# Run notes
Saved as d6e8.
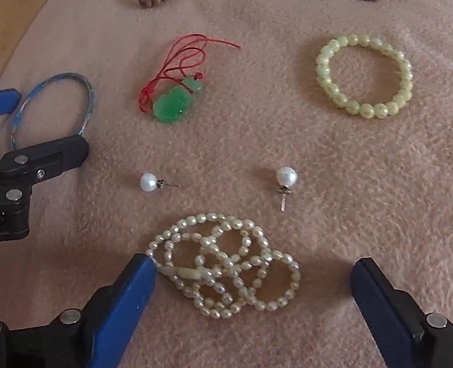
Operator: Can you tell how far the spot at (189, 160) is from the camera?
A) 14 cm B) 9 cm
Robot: A)
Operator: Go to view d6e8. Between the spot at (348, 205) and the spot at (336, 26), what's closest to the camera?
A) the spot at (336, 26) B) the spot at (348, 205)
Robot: B)
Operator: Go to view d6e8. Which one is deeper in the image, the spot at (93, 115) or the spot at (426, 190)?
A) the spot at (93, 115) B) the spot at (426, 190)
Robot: A)
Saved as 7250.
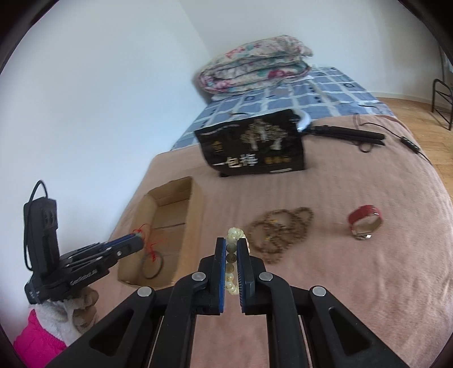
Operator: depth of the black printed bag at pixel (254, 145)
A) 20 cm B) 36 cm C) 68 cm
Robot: B)
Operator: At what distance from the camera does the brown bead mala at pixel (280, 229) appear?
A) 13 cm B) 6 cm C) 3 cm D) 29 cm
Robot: D)
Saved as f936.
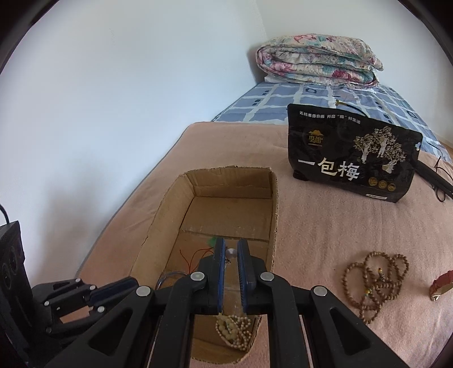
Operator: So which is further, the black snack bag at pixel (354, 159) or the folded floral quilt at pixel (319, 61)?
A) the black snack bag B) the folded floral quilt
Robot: B)
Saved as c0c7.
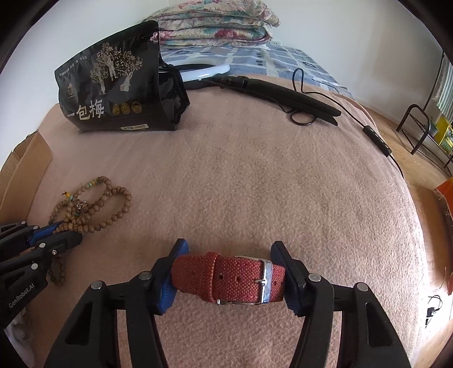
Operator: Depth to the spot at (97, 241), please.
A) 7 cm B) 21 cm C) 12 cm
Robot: C)
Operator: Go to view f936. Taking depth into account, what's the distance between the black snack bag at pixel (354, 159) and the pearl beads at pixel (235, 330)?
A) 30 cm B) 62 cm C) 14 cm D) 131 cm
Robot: A)
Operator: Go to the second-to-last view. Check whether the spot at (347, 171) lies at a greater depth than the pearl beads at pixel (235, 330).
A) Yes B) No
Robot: A)
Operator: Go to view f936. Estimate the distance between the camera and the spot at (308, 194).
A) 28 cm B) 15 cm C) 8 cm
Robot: A)
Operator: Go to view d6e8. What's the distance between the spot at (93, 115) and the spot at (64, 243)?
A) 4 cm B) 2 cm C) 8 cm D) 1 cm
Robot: C)
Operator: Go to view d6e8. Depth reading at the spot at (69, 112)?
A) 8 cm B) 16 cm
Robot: B)
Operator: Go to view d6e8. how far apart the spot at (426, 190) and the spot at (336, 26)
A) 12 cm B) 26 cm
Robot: A)
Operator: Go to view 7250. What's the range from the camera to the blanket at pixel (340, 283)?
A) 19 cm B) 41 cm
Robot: A)
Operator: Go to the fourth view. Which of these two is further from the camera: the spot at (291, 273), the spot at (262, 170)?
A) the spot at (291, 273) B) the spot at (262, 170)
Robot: B)
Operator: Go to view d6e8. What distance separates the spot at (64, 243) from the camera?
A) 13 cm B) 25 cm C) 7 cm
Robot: A)
